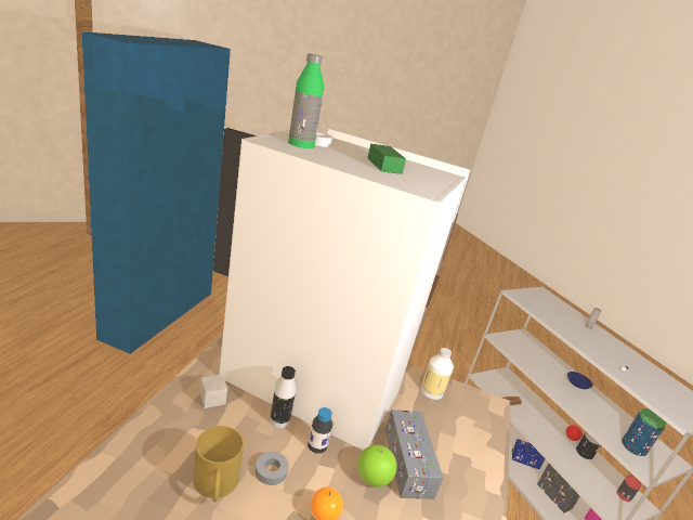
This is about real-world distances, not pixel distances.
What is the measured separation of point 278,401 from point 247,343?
0.157m

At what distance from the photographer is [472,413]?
50.00 inches

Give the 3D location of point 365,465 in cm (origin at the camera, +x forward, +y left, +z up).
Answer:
(97.8, -3.9, -42.6)

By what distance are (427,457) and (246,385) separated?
0.465 metres

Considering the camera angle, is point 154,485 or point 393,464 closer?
point 154,485

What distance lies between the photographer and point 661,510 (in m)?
1.791

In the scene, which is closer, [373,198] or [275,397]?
[373,198]

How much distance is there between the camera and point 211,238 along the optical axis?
2.770 meters

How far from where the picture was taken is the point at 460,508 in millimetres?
998

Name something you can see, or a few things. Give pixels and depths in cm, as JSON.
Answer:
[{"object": "box", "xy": [413, 455], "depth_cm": 101.2}, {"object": "block", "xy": [387, 158], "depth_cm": 91.5}, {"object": "bottle", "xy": [321, 431], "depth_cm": 102.3}]

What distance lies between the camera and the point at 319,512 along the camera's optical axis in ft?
2.893

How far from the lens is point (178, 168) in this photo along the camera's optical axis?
225.7cm

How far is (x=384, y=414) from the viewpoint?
1.176 metres

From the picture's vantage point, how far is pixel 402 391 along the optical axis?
4.241 ft

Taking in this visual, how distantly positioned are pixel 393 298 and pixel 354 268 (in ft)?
0.317

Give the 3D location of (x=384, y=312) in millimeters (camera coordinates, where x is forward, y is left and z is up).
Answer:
(936, -76, -104)

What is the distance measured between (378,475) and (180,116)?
1812 mm

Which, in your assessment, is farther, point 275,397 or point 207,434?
point 275,397
